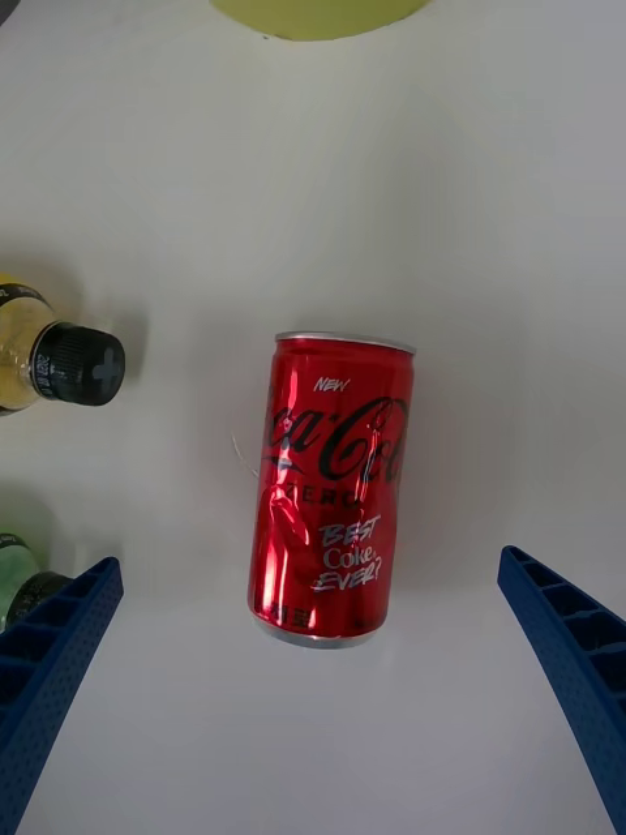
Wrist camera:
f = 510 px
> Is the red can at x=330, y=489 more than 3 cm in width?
Yes.
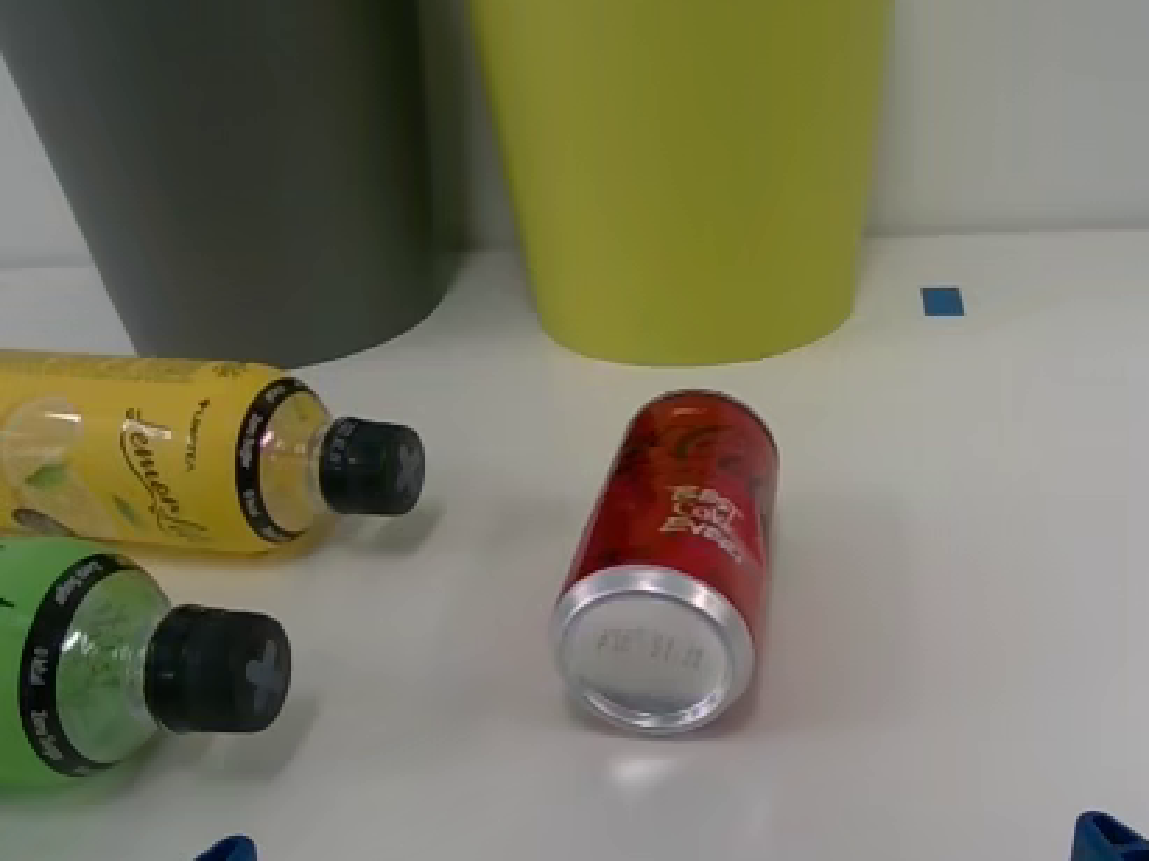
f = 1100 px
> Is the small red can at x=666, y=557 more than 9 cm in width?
No.
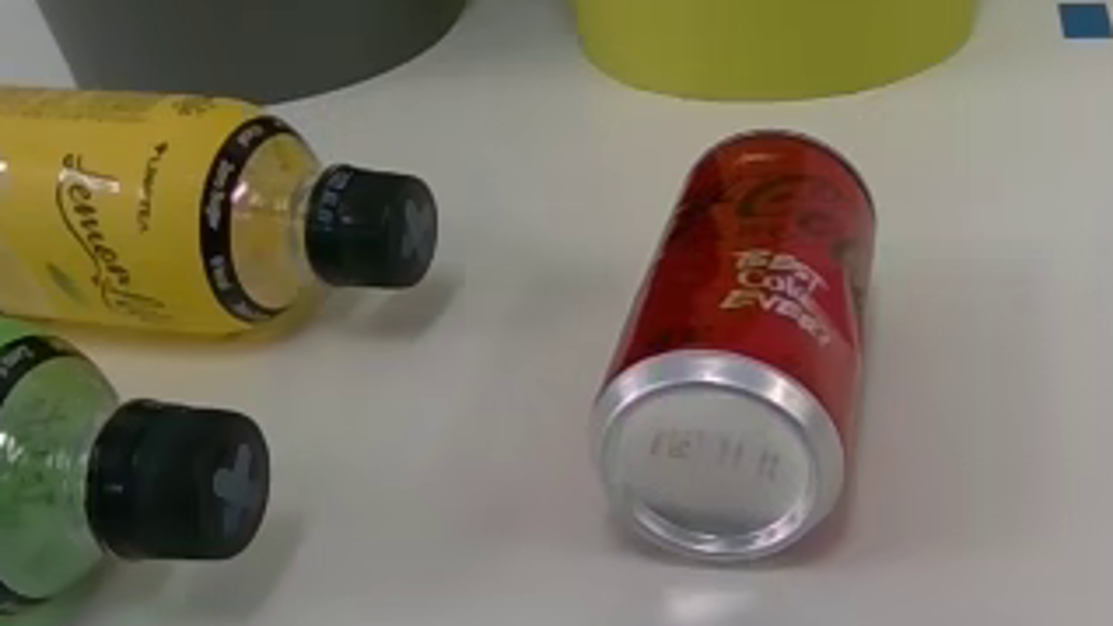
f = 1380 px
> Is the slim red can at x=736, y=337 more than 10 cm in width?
No.
